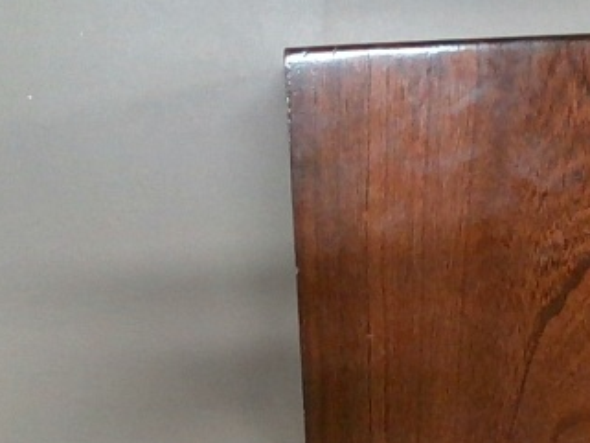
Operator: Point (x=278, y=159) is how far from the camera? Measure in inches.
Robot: About 22.6 inches.
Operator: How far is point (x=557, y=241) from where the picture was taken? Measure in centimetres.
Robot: About 37.4 centimetres.
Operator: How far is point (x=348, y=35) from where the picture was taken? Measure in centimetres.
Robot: About 56.0 centimetres.
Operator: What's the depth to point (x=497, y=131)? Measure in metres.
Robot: About 0.364 metres.
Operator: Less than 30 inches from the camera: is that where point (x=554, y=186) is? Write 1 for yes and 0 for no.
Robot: 1
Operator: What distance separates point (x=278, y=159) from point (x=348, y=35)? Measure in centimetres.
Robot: About 11.0 centimetres.
